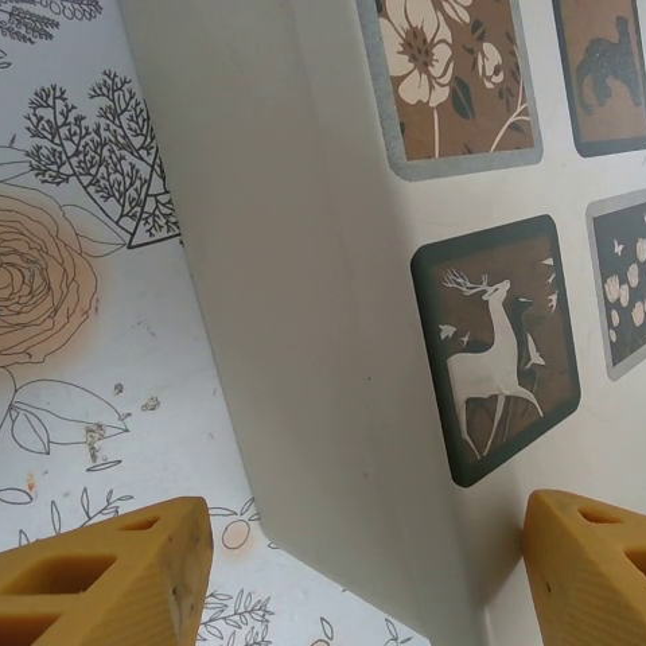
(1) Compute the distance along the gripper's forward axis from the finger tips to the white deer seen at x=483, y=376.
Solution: 0.6 cm.
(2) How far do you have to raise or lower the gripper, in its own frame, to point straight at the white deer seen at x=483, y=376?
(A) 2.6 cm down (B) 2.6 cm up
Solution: B
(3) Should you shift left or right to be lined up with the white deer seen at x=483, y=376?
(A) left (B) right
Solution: B
